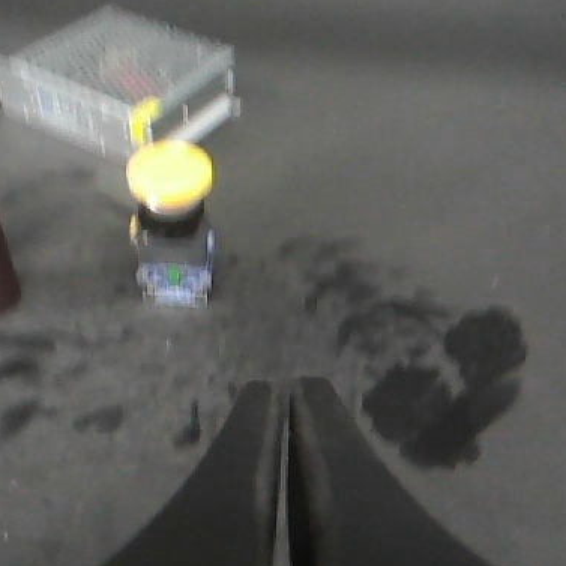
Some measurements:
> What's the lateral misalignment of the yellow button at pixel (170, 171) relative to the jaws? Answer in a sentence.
Taken left-right from the claw, the yellow button at pixel (170, 171) is located 4.9 cm to the left.
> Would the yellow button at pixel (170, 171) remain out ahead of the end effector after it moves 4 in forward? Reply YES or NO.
YES.
